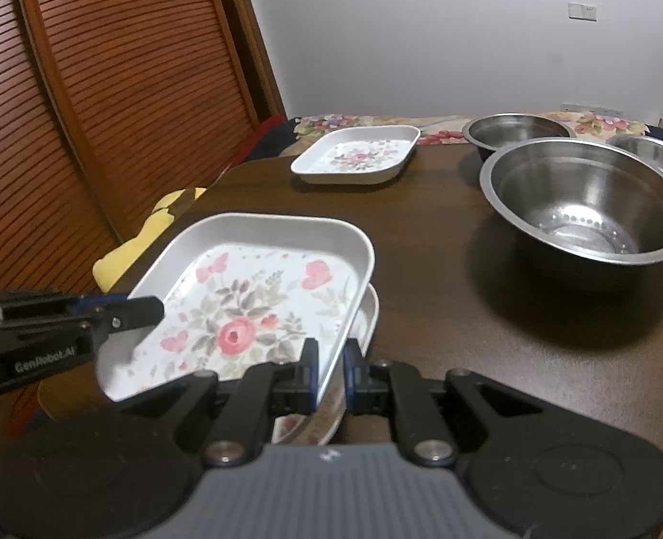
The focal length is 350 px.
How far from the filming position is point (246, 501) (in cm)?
4.5

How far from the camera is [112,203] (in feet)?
2.524

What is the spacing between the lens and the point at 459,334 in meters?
0.217

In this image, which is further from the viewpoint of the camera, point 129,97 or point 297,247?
point 129,97

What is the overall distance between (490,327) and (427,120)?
1.292 meters

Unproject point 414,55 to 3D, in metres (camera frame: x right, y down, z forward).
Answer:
(0.478, -1.229, 1.736)

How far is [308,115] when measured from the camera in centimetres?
225.8

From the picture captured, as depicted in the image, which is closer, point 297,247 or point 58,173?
point 297,247

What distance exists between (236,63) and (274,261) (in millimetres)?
1212

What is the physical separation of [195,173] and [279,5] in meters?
1.533

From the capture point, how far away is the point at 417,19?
1.583 meters

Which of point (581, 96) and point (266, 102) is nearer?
point (266, 102)

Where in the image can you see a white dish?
(368, 318)

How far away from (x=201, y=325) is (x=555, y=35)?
2.143m

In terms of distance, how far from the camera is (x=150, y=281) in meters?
0.200

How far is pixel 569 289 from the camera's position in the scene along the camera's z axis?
0.702ft

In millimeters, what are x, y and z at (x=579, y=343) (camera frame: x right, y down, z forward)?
(156, 47, 181)

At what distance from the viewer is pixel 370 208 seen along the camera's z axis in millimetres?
358
